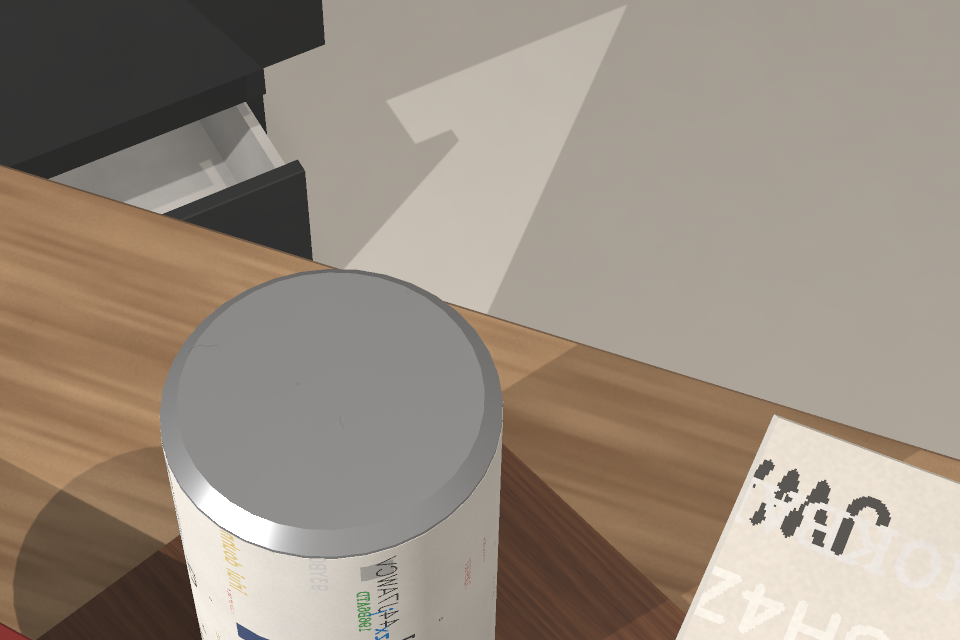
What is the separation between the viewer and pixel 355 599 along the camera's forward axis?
0.460 meters

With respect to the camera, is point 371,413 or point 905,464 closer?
point 905,464

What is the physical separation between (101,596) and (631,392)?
0.507 feet

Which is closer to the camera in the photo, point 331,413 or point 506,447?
point 331,413

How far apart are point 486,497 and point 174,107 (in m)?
1.069

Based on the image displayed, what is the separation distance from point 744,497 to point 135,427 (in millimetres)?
356

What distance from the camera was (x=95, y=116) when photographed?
1.294 meters

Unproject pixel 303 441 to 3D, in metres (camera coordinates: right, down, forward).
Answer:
(-0.037, 0.026, 0.455)

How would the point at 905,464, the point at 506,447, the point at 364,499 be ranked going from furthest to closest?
the point at 506,447, the point at 364,499, the point at 905,464

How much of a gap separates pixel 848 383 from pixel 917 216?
0.570 ft

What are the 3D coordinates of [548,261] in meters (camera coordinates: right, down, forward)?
(0.053, -0.045, 1.671)

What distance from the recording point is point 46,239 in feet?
2.055

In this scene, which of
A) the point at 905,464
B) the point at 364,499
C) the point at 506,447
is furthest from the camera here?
the point at 506,447

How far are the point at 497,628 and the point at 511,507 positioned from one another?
36mm

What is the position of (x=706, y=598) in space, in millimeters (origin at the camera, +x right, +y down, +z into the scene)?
(26, 32, 248)

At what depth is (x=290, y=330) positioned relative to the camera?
0.472 m

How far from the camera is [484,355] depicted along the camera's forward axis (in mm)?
471

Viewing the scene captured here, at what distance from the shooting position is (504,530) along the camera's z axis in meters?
0.569

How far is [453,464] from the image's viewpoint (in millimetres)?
452

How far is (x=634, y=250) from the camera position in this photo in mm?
1679

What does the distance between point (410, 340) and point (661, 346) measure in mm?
1166

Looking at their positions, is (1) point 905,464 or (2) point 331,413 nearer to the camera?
(1) point 905,464

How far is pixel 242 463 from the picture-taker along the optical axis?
0.452 meters
